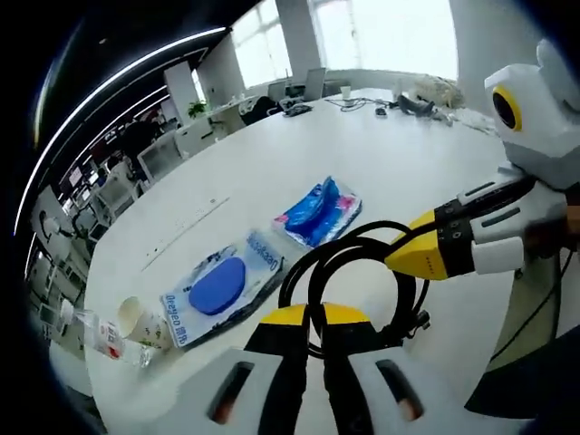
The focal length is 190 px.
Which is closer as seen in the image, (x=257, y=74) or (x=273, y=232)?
(x=273, y=232)

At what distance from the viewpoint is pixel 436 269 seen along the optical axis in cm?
9.3

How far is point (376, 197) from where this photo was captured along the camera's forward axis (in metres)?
0.336

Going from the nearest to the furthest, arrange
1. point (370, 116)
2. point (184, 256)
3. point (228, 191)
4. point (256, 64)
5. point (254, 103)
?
point (184, 256), point (228, 191), point (370, 116), point (254, 103), point (256, 64)

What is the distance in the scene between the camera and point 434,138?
0.479m

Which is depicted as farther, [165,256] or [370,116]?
[370,116]

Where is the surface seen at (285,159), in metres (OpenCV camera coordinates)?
(-0.065, -0.176, 0.506)

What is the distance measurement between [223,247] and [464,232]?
342 mm

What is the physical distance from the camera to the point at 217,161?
0.635m

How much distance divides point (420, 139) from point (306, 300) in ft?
1.847

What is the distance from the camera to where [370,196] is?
13.41 inches

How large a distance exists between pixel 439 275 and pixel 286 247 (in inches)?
9.07

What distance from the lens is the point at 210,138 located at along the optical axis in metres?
4.103

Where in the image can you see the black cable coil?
(350, 271)

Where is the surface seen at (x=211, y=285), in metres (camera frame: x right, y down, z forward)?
(-0.148, 0.093, 0.253)

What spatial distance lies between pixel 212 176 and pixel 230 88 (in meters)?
4.807

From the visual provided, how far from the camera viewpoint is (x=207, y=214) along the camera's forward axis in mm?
405

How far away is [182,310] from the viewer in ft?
0.748
